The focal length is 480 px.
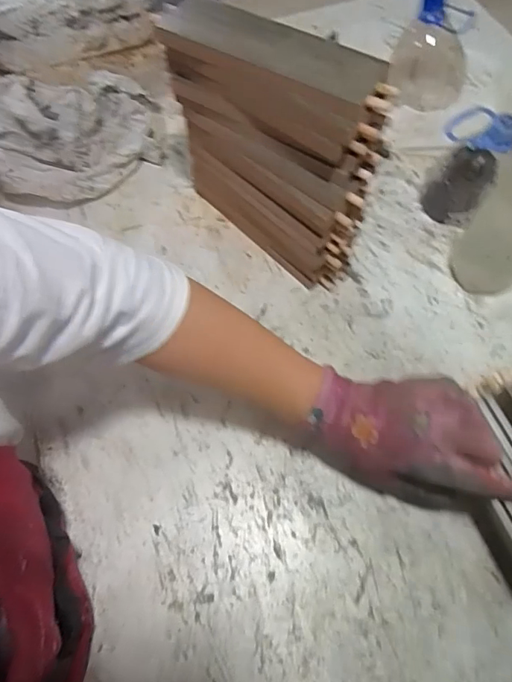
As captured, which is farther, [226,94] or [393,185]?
[393,185]

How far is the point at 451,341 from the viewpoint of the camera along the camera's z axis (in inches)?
20.48

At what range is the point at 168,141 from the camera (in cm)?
67.6

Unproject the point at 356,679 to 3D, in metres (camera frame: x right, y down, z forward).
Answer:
(0.079, 0.266, 0.386)

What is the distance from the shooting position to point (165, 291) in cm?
33.2

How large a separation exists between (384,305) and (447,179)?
0.565 feet

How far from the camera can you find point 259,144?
0.463 m

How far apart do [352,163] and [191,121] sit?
0.192 metres

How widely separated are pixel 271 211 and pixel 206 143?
0.345 ft

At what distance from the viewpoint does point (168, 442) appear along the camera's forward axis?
1.536ft

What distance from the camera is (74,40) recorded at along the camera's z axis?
762mm

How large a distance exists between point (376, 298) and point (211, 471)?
266mm

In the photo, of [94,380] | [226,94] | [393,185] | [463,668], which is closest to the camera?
[463,668]

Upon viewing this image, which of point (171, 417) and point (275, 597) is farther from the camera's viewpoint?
point (171, 417)

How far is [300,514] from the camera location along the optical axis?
0.440 meters

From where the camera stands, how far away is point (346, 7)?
84.3cm

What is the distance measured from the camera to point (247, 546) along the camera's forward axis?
428mm

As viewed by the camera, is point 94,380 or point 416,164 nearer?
point 94,380

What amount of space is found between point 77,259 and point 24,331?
0.185 feet

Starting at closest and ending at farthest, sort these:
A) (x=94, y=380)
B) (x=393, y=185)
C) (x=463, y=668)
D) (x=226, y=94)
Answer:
(x=463, y=668) < (x=226, y=94) < (x=94, y=380) < (x=393, y=185)

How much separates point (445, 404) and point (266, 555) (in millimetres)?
202

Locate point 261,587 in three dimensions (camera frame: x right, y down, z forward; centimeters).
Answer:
(0.5, 20.9, 41.4)

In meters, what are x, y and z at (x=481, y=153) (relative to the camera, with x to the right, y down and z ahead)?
(0.252, -0.210, 0.525)
